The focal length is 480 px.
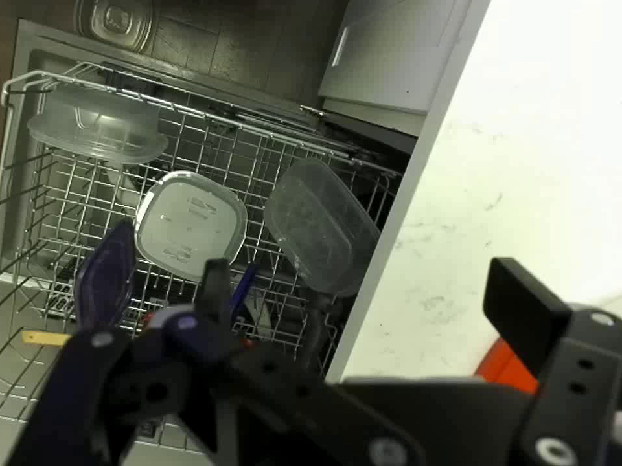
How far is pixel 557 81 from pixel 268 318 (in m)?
0.599

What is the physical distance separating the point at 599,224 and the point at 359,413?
1.518ft

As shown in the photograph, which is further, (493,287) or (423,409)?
(493,287)

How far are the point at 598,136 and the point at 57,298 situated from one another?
3.155 feet

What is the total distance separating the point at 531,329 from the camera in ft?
0.459

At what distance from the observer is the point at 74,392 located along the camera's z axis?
0.286 ft

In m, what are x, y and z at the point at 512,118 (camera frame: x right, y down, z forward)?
(0.170, -0.098, 0.420)

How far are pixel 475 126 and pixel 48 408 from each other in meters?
0.403

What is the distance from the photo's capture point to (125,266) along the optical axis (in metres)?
0.711

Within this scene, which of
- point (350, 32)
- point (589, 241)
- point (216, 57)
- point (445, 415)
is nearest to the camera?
point (445, 415)

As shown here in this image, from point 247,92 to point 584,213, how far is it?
0.875 meters

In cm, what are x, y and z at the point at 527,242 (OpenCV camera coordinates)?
(19.8, 0.9, 45.8)

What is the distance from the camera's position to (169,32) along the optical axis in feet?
3.745

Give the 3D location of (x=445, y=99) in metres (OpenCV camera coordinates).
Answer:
(0.114, -0.115, 0.420)

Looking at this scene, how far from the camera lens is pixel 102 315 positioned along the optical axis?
695mm

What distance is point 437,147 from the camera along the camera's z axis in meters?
0.421

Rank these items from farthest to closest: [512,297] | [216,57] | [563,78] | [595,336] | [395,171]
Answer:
1. [216,57]
2. [395,171]
3. [563,78]
4. [512,297]
5. [595,336]

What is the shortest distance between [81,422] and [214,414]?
0.028m

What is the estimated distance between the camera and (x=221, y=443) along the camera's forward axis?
9.9 centimetres

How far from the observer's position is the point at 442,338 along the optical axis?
0.479 m

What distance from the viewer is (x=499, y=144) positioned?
42.6 cm

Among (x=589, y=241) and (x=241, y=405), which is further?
(x=589, y=241)
